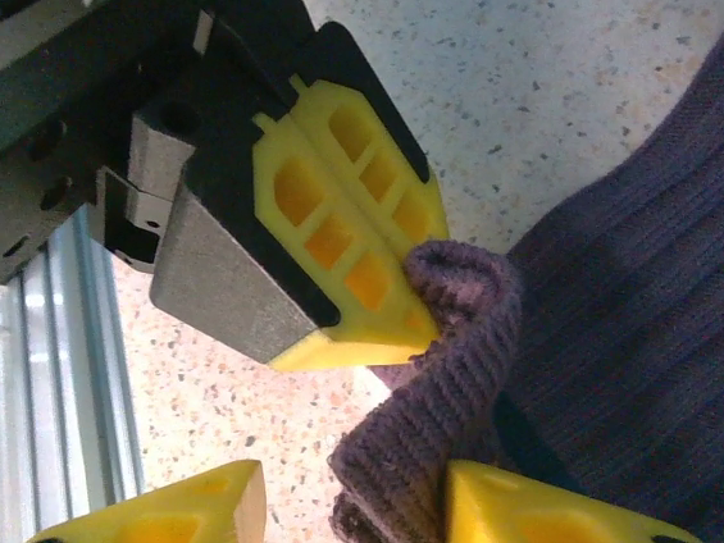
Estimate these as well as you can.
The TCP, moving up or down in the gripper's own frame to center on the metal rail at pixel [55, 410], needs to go 9 cm down.
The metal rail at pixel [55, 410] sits 23 cm from the gripper's fingertips.
